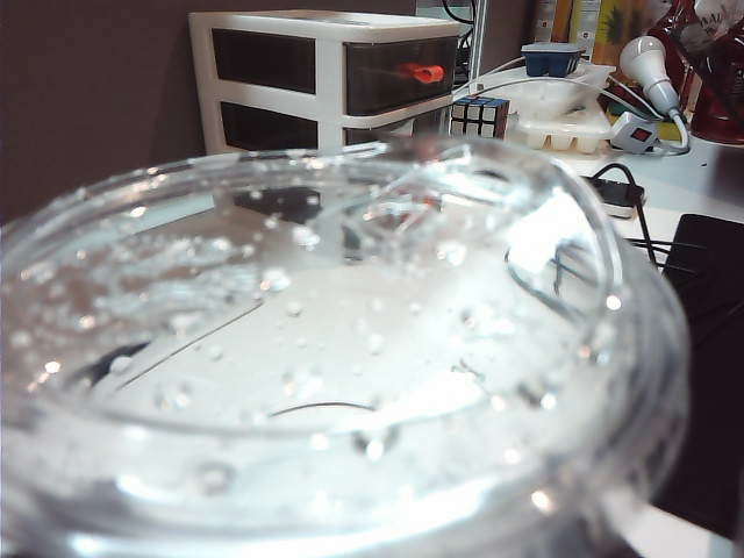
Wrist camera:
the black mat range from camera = 211 mm.
